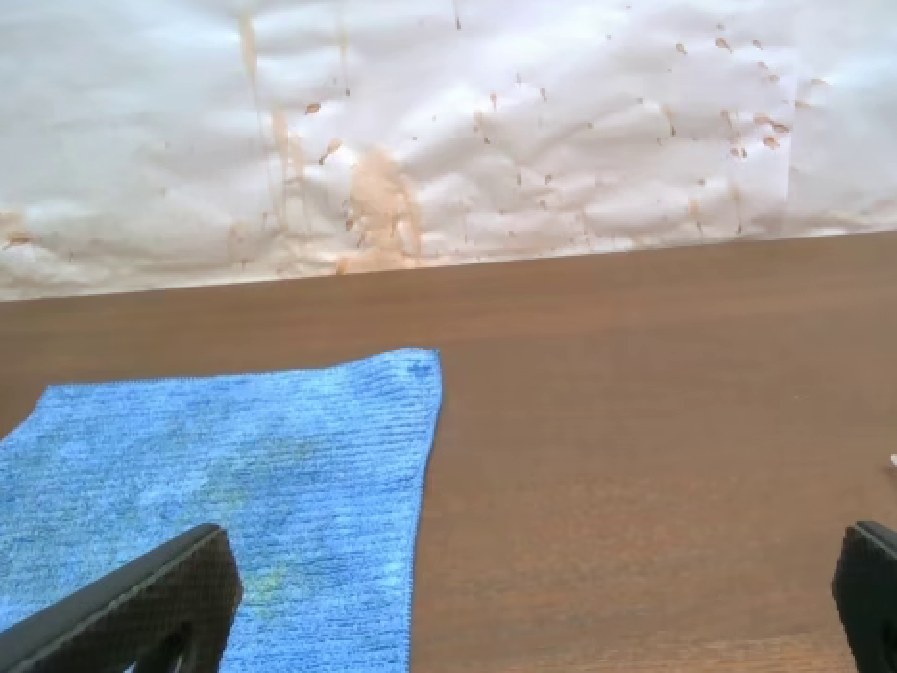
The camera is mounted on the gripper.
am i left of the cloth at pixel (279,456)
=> No
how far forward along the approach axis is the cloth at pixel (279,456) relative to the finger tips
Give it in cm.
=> 22.2
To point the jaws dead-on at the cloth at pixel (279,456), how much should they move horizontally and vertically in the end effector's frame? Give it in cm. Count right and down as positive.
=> -16.1, 16.0
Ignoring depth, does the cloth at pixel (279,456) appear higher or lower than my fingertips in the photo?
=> Higher
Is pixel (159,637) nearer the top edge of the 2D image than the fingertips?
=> No
